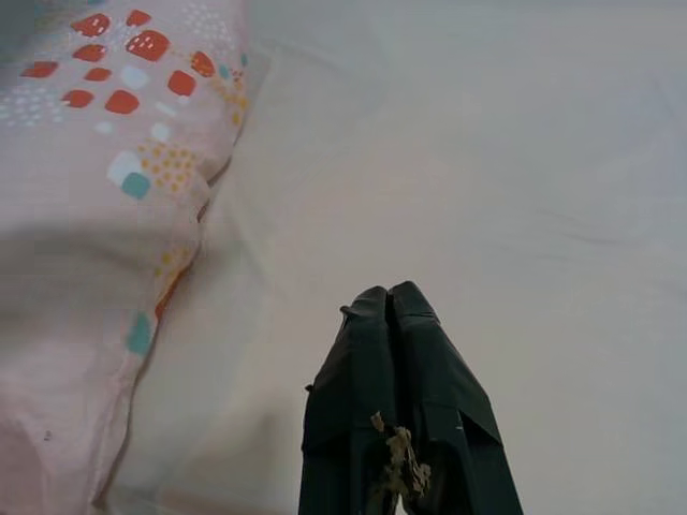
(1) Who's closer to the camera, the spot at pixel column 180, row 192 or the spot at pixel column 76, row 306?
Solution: the spot at pixel column 76, row 306
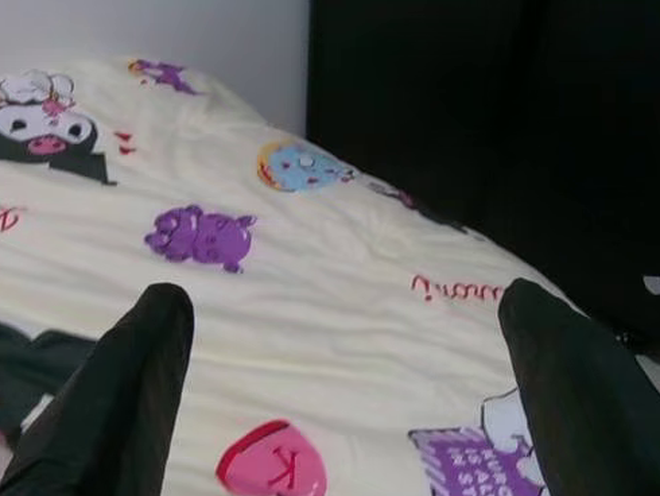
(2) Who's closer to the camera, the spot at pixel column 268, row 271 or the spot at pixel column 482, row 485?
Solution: the spot at pixel column 482, row 485
